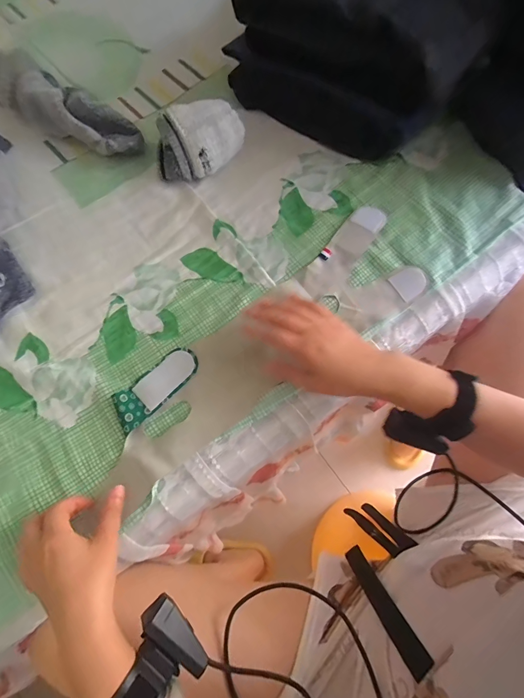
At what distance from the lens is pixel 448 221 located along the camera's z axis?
463 mm

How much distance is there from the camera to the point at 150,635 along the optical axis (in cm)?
31.1

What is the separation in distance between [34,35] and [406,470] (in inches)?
43.80

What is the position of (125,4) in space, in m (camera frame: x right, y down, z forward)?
(-0.239, -0.604, 0.612)

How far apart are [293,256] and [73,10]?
0.642 meters

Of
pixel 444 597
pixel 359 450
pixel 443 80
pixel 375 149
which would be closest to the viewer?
pixel 444 597

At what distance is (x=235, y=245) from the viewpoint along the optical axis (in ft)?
1.573

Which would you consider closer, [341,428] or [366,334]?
[366,334]

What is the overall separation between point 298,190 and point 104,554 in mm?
498

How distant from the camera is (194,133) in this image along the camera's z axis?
469mm

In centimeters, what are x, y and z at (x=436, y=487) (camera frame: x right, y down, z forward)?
(24.6, 19.4, 49.0)

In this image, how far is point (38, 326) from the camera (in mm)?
459

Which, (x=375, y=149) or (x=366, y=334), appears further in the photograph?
(x=375, y=149)

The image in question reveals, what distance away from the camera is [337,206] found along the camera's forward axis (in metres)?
0.485

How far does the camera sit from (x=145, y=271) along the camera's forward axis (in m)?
0.483

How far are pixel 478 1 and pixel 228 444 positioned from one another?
23.41 inches

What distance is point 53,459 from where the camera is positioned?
15.75 inches

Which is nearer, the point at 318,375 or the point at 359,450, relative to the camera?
the point at 318,375

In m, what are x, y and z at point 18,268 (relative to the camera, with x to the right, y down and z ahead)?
(-0.324, -0.108, 0.465)

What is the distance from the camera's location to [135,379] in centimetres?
42.7

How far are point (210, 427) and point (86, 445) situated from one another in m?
0.144

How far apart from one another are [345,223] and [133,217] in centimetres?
30.4

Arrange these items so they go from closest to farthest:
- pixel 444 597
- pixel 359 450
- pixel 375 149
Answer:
pixel 444 597, pixel 375 149, pixel 359 450
